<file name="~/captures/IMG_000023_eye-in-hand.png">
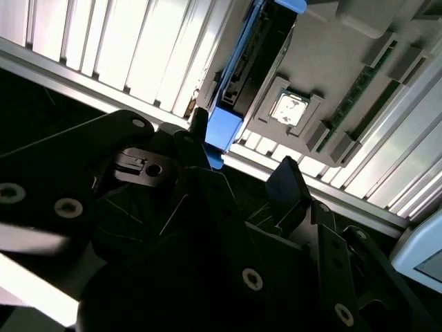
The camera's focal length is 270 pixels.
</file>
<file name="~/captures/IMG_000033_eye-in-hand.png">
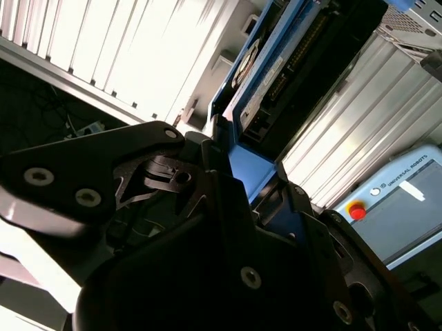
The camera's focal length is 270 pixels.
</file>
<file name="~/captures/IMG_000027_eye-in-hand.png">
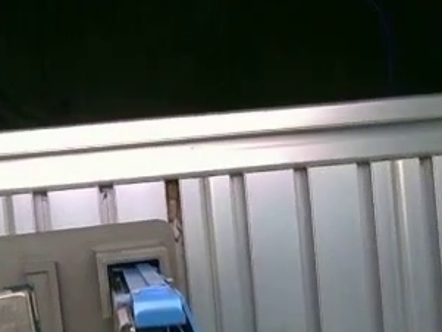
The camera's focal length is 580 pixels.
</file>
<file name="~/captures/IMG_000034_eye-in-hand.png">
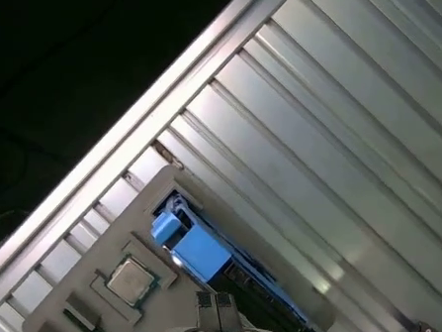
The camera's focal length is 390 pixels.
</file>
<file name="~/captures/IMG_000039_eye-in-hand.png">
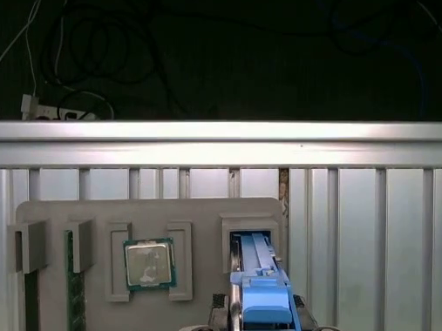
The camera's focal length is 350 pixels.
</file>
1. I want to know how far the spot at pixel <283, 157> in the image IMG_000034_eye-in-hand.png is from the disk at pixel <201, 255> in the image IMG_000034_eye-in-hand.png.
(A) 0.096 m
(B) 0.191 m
(B) 0.191 m
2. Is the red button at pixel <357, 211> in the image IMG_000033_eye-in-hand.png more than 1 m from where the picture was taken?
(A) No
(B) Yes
(A) No
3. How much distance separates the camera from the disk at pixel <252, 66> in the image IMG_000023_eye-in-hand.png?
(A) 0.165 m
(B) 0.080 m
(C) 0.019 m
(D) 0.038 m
(A) 0.165 m
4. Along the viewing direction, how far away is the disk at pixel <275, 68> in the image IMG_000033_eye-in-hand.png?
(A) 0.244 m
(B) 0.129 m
(B) 0.129 m
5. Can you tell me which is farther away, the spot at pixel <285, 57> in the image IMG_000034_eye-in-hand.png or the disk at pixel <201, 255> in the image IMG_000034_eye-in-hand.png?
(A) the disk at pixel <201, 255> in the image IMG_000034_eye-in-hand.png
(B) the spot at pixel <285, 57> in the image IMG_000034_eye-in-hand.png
(B) the spot at pixel <285, 57> in the image IMG_000034_eye-in-hand.png
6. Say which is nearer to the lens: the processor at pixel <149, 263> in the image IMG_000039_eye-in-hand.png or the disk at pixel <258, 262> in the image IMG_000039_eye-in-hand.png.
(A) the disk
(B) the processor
(A) the disk
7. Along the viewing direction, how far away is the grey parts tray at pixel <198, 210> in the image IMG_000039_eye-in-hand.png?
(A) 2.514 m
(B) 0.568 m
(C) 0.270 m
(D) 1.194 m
(C) 0.270 m
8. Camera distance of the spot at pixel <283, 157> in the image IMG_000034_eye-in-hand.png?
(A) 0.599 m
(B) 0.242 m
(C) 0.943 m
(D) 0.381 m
(D) 0.381 m
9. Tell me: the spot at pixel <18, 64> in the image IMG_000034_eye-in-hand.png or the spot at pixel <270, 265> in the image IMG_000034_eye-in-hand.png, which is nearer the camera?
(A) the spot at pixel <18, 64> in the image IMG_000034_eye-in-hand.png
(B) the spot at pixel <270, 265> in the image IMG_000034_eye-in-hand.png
(B) the spot at pixel <270, 265> in the image IMG_000034_eye-in-hand.png
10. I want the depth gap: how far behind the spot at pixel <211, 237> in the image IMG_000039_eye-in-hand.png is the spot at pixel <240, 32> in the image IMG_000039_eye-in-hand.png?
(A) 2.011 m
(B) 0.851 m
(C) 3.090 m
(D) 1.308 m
(B) 0.851 m
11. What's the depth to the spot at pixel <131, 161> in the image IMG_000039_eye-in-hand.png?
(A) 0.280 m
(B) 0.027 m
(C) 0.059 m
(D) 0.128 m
(A) 0.280 m
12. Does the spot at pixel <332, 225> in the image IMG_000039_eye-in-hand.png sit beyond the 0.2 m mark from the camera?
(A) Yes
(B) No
(A) Yes
